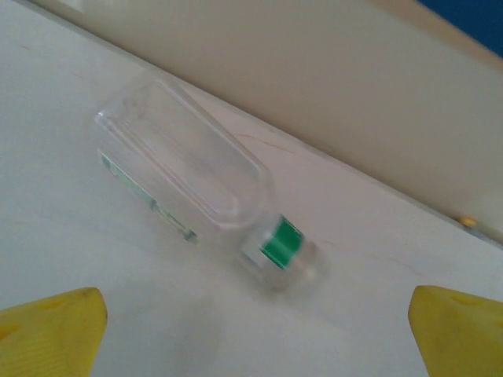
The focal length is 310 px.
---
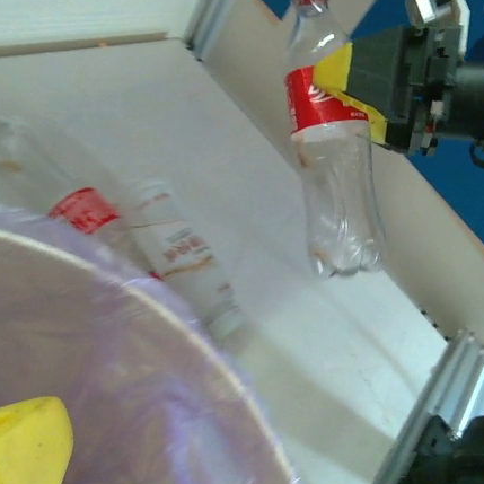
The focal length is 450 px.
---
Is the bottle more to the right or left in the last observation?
right
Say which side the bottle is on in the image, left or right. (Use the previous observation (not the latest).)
left
